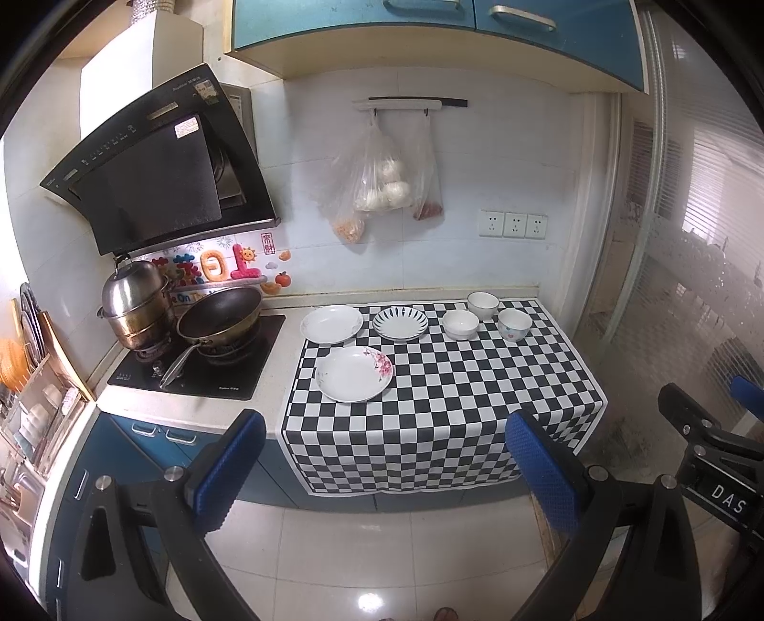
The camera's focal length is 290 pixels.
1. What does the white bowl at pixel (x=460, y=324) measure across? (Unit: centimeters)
approx. 12.0 centimeters
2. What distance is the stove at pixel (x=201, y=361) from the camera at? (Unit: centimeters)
approx. 83.5 centimeters
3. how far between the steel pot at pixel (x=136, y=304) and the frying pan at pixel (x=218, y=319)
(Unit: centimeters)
approx. 31.6 centimeters
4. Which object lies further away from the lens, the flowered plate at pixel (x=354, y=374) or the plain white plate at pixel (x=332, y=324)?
the plain white plate
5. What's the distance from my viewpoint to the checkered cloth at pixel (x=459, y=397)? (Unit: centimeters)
approx. 71.3 centimeters
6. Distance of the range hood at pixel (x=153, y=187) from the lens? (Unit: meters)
approx. 0.591 meters
